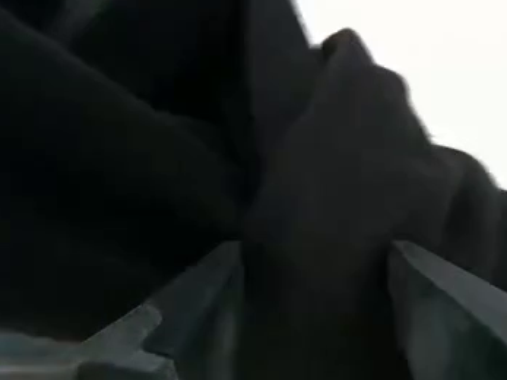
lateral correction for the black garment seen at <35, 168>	left
